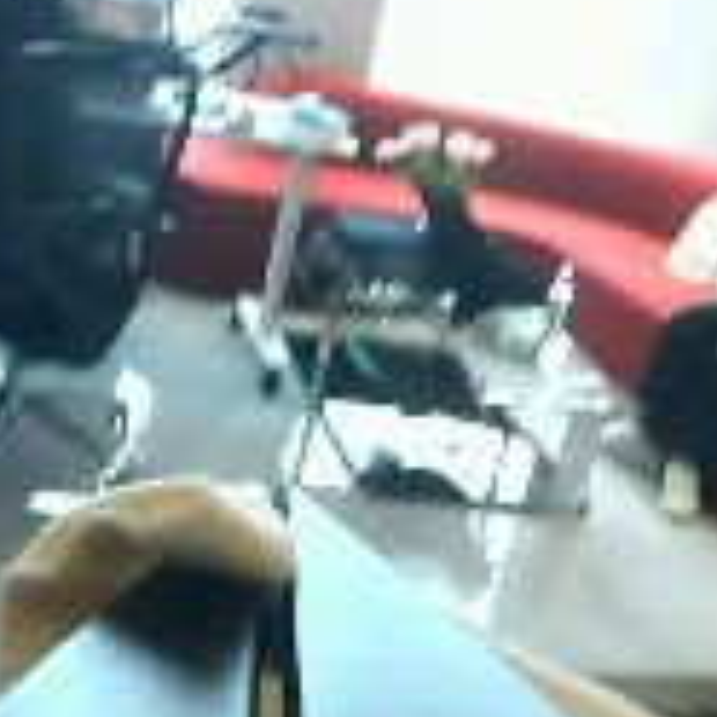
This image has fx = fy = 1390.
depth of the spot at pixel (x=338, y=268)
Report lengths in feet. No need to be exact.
10
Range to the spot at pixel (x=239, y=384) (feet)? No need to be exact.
10
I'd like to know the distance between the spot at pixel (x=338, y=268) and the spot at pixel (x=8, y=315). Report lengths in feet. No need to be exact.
3
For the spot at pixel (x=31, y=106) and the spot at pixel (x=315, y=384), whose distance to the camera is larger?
spot at pixel (x=315, y=384)
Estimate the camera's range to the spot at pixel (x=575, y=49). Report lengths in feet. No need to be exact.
15
